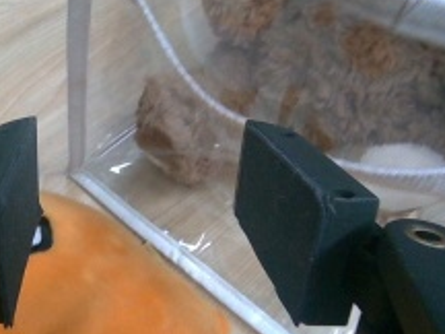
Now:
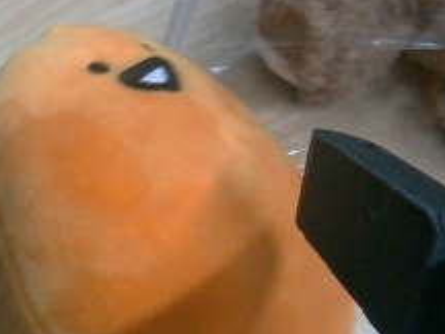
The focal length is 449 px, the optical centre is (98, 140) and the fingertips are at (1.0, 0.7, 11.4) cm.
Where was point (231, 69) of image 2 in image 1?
[133, 164]
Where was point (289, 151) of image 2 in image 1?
[177, 243]
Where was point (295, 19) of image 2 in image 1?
[161, 137]
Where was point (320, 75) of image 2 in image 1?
[193, 172]
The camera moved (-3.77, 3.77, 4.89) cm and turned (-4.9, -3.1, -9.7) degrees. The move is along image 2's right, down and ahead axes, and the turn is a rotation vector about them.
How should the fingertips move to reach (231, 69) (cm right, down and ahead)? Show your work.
Match in image 1: (133, 164)
Lens distortion: small
Corrected for the turn = (133, 164) rotated by (4.9, 3.1, 9.7) degrees = (156, 133)
Parallax in x = 156 - 231 = -75 px
Pixels from centre = 156 - 98 = 58 px
Depth = (focal length * move right - pixels from centre * move ahead) / parallax = (449 * (-3.77) - 58 * 4.89) / (-75) = (-1692.73 - 283.62) / (-75) = -1976.35 / (-75) = 26.4 cm
Right of the camera = (x - centre x) * depth / focal length = (231 - 98) * 26.4 / 449 = 7.8 cm
Down from the camera = (y - centre y) * depth / focal length = (69 - 140) * 26.4 / 449 = -4.2 cm
Offset = (right, down, depth) - fingertips = (7.8, -4.2, 26.4) - (1.0, 0.7, 11.4) = (6.8, -4.9, 15.0) cm
Between the fingers? no
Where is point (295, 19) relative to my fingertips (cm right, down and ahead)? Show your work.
Match in image 1: (161, 137)
Lens distortion: small
Corrected for the turn = (161, 137) rotated by (4.9, 3.1, 9.7) degrees = (189, 111)
Parallax in x = 189 - 295 = -106 px
Pixels from centre = 189 - 98 = 91 px
Depth = (focal length * move right - pixels from centre * move ahead) / parallax = (449 * (-3.77) - 91 * 4.89) / (-106) = (-1692.73 - 444.99) / (-106) = -2137.72 / (-106) = 20.2 cm
Right of the camera = (x - centre x) * depth / focal length = (295 - 98) * 20.2 / 449 = 8.9 cm
Down from the camera = (y - centre y) * depth / focal length = (19 - 140) * 20.2 / 449 = -5.4 cm
Offset = (right, down, depth) - fingertips = (8.9, -5.4, 20.2) - (1.0, 0.7, 11.4) = (7.9, -6.1, 8.8) cm
Between the fingers? no
